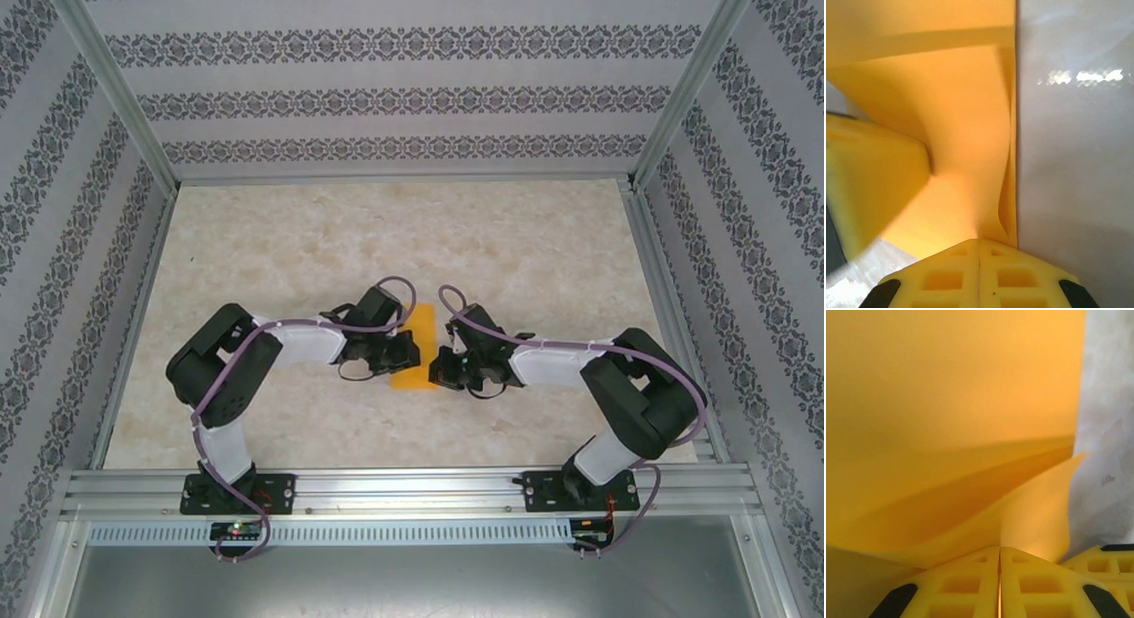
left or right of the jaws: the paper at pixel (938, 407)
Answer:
left
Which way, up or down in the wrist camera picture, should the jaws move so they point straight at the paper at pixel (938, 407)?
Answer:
up
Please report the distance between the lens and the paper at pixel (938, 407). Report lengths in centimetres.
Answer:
6.3 cm
